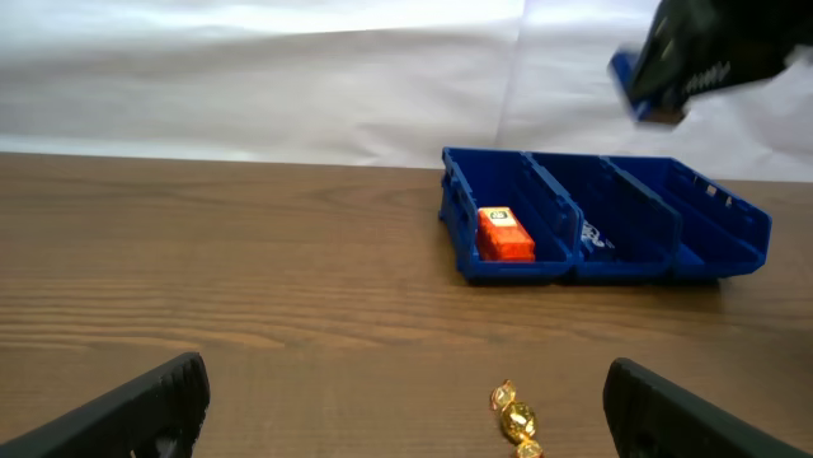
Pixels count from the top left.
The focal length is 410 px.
Question: vertical offset of the gold-wrapped candy from the tool axis in the gripper's frame? Give it in millimeters. Number only. Positive means up.
Answer: -153

